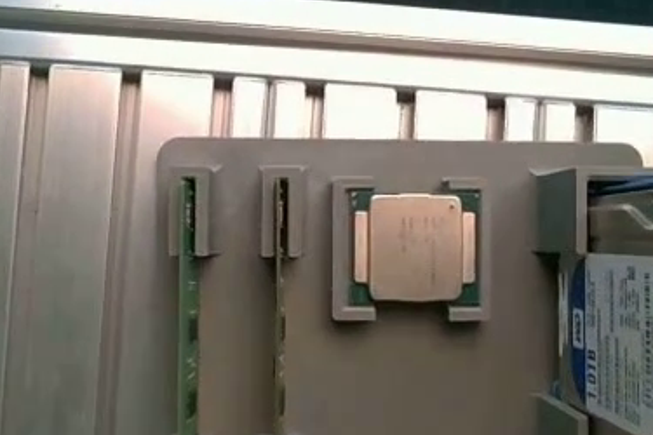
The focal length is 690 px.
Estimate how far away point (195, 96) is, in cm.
29.8
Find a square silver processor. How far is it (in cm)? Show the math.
Location: (413, 251)
Endpoints: (356, 247), (472, 247)
Apparent size = 472 − 356 = 116 px
Physical size ≈ 4.7 cm
Distance from the camera = focal length × physical size / apparent size = 690 × 4.7 / 116 = 28.0 cm
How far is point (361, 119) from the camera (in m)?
0.30
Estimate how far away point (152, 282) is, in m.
0.29
